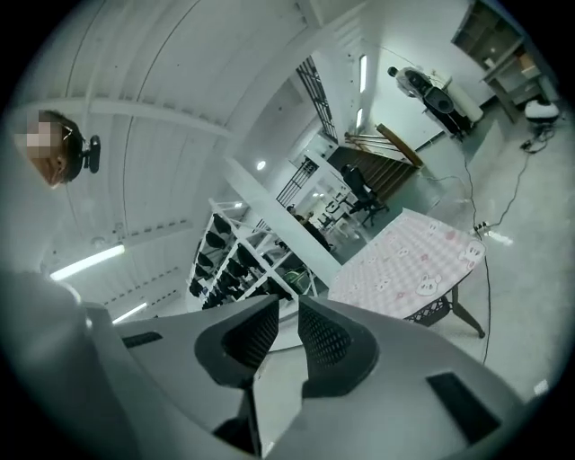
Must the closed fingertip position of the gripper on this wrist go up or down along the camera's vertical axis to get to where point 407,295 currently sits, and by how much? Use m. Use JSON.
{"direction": "down", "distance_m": 0.156}

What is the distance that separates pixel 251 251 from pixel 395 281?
1.145 metres

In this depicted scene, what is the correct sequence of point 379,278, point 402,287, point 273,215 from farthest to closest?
point 273,215 > point 379,278 > point 402,287

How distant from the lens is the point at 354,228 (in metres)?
3.185

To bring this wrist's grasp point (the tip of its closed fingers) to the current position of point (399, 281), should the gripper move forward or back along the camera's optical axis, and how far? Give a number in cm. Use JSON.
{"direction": "forward", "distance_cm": 29.6}

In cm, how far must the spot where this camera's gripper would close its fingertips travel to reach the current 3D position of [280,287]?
121.1

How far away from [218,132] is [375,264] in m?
2.238

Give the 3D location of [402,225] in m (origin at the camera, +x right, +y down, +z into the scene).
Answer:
(0.690, -0.030, 0.668)

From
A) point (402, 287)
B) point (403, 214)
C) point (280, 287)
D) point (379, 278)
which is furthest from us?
point (280, 287)

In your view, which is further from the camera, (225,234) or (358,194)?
(358,194)

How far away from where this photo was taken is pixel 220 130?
1.495 meters

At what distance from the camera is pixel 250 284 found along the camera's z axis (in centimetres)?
152.2

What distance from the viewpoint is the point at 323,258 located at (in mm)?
1590

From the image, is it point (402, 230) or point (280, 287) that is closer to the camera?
point (402, 230)

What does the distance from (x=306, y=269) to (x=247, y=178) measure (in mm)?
1467

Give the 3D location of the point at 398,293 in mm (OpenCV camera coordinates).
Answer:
(382, 219, 366)

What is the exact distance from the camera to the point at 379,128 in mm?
2310

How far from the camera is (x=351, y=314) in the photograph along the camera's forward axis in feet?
0.220

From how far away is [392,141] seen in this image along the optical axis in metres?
2.288

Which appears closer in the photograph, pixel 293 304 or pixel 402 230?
pixel 402 230

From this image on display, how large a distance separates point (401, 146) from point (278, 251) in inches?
133.84

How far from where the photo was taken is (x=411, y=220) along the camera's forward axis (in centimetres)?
61.5

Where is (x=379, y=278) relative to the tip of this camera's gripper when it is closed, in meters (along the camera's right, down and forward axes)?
(0.423, 0.164, 0.421)

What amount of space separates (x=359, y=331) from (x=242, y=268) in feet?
4.788

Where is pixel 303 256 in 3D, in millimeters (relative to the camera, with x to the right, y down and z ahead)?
(188, 319, 1606)

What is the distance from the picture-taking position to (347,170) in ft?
7.516

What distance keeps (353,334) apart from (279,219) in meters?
1.649
